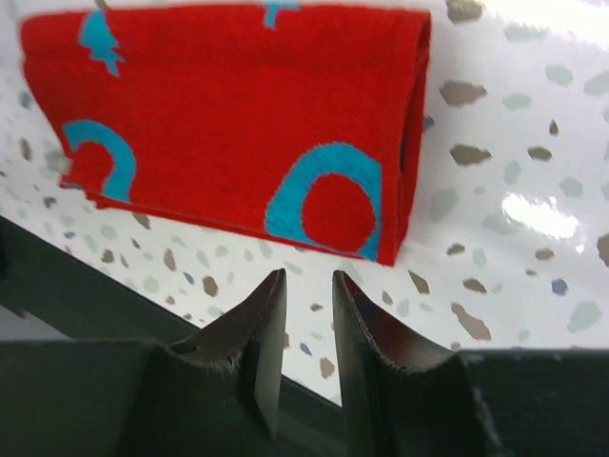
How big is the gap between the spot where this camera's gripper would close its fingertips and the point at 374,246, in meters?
0.060

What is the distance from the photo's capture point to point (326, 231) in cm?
21.0

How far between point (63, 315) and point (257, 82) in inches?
13.85

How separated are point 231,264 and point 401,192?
0.482 feet

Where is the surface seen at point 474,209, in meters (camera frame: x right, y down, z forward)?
(0.087, -0.013, 0.200)

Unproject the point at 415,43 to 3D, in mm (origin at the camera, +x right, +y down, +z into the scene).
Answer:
(44, -81, 157)

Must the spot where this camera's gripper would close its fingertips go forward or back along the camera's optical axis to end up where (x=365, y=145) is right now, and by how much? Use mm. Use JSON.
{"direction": "forward", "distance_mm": 38}

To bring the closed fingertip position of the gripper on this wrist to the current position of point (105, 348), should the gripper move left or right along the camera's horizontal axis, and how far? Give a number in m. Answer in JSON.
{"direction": "left", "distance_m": 0.017}

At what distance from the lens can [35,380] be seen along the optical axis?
32mm

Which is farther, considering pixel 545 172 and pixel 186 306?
pixel 186 306

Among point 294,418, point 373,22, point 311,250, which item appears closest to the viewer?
point 373,22

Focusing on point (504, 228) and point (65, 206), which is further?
point (65, 206)

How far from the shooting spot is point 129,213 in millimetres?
303

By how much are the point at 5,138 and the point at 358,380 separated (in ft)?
1.287

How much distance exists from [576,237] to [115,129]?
282 mm

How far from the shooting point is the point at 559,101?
16.8cm

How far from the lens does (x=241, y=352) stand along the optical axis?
0.069 metres

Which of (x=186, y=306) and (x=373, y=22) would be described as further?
(x=186, y=306)

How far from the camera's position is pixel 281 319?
0.130 m

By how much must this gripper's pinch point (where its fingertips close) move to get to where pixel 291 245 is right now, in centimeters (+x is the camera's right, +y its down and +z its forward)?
(-1.2, -1.1, 10.5)

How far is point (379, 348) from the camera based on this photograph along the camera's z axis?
0.073 m

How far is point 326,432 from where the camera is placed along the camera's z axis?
311 millimetres

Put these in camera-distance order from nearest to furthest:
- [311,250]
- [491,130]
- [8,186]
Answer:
1. [491,130]
2. [311,250]
3. [8,186]

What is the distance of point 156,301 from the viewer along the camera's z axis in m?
0.333

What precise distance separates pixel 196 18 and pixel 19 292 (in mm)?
389

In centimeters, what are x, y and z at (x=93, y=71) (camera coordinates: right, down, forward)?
(-13.8, -10.2, 23.3)

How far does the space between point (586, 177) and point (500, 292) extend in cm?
7.4
